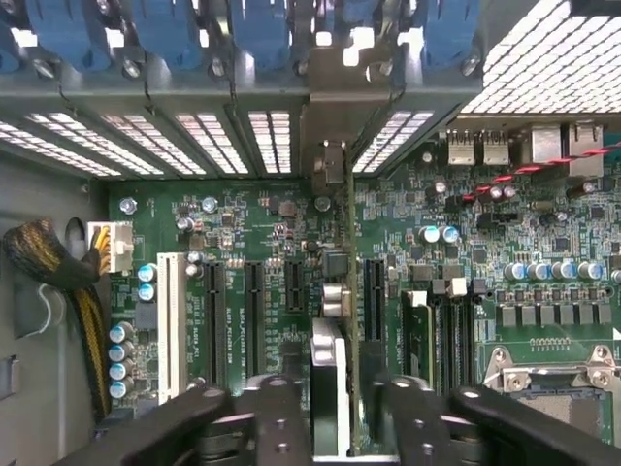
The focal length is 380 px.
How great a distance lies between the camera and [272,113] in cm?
10.5

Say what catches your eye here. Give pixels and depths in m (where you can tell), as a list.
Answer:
- gpu (330, 369)
- green motherboard (282, 252): 0.199 m
- CPU socket (553, 380): 0.200 m

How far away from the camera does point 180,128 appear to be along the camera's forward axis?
11.7cm

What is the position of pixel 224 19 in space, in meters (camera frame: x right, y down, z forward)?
(-0.020, -0.050, 0.087)

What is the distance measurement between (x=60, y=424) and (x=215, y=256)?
0.099m

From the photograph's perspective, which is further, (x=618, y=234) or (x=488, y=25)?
(x=618, y=234)

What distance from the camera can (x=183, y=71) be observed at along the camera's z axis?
0.090 meters

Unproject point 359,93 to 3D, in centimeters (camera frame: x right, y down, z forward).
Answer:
(1.2, -3.5, 9.3)

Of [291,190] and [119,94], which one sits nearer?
[119,94]

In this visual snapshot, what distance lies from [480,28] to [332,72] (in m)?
0.038

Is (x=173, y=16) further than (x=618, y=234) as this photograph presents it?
No

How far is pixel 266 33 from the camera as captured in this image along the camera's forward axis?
0.081 m

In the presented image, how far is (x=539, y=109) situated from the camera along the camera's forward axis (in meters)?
0.165

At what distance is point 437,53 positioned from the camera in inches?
3.42

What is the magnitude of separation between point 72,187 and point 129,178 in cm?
2.6

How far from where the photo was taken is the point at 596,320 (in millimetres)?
199

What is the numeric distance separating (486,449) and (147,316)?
16.0 centimetres

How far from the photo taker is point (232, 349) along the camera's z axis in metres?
0.195
